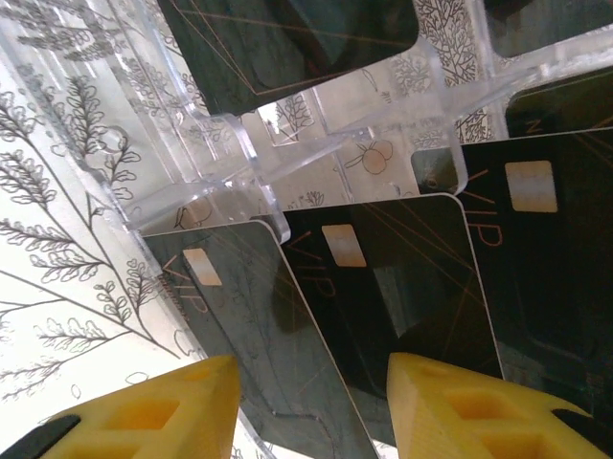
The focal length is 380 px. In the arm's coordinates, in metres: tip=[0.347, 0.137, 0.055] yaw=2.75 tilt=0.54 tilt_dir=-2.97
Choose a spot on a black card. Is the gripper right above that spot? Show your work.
Black card: pixel (228, 277)
Going straight down, the gripper lands at: (311, 368)
Gap right in the picture ≈ -0.016 m
Gap up in the picture ≈ 0.023 m
Picture right, in the arm's axes = (cos(yaw), sin(yaw)) = (cos(2.75), sin(2.75)) = (-0.924, 0.382)
Picture up, in the arm's axes = (-sin(yaw), cos(yaw)) = (-0.382, -0.924)
Move = gap right × picture right + gap up × picture up = -0.016 × (-0.924, 0.382) + 0.023 × (-0.382, -0.924) = (0.006, -0.027) m
New position = tip + move = (0.347, 0.137) + (0.006, -0.027) = (0.353, 0.110) m
Distance to move = √(0.006² + (-0.027)²) = 0.028 m
Lined up (within 0.02 m)? 0.028 ≥ 0.02, so no
